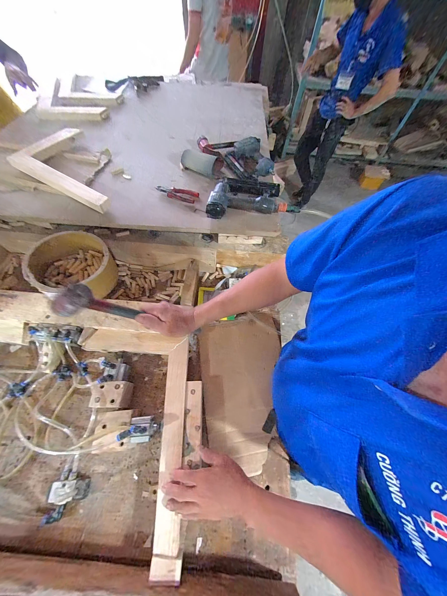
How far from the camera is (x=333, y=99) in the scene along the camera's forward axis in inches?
54.73

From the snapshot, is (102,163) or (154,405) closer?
(154,405)

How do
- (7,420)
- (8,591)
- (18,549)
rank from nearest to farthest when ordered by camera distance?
(8,591)
(18,549)
(7,420)

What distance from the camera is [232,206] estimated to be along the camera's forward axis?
71.4 centimetres

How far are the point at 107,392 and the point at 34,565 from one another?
1.021ft

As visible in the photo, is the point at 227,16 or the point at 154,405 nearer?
the point at 154,405

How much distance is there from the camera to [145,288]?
74.4 cm

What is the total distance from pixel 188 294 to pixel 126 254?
0.311 m

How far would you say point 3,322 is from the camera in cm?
62.5

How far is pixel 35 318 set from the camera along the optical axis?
630 millimetres

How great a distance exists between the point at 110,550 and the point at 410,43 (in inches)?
111.98

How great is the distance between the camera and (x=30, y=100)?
4.244 feet

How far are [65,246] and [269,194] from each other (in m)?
0.725

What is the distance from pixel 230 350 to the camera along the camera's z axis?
2.155ft

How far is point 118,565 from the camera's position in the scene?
0.405 metres

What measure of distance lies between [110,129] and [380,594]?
1708mm

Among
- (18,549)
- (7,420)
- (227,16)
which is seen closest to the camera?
(18,549)

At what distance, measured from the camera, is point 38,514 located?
446mm

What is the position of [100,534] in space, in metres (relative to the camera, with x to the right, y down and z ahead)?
(-0.269, 0.517, 0.440)

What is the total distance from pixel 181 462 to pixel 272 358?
0.364m

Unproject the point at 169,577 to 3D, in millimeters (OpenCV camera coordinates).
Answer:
(-102, 527, 380)

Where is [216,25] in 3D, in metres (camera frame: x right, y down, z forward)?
(-0.062, -2.280, 1.683)

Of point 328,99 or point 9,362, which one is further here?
point 328,99
